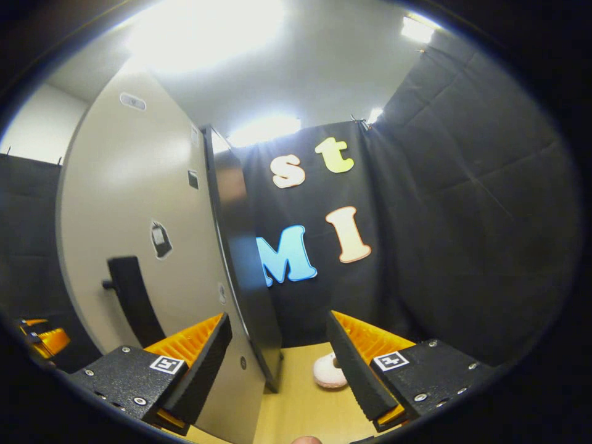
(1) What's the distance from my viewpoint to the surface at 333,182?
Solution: 1090 mm
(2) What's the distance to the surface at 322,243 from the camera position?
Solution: 968 mm
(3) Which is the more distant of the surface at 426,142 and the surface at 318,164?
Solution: the surface at 318,164
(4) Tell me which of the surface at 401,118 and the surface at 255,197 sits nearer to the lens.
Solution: the surface at 401,118
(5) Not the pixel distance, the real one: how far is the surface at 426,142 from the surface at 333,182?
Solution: 584 mm
